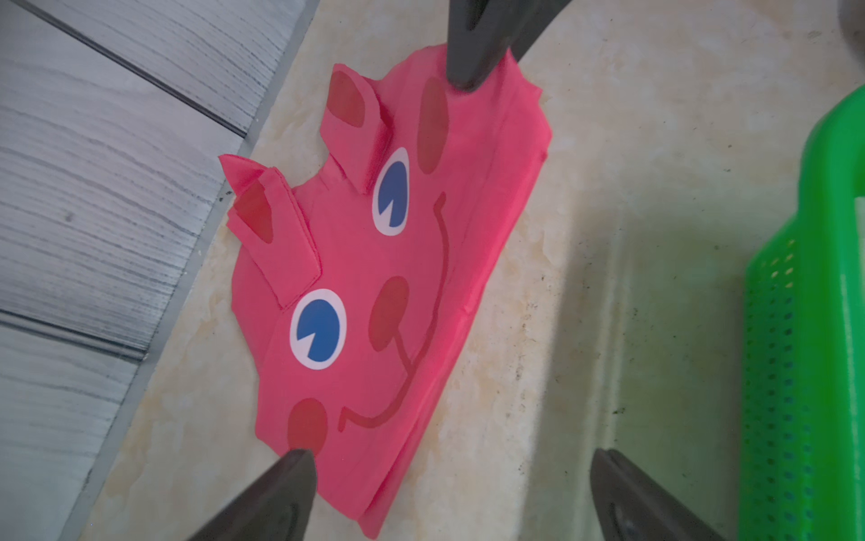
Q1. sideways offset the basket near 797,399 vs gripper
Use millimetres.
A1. That's 158 mm to the right.

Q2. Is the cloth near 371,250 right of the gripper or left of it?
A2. Going by the photo, left.

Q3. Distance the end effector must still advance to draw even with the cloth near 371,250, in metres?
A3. Something like 0.118 m.

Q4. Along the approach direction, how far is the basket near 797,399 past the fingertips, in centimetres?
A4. Roughly 3.5 cm.

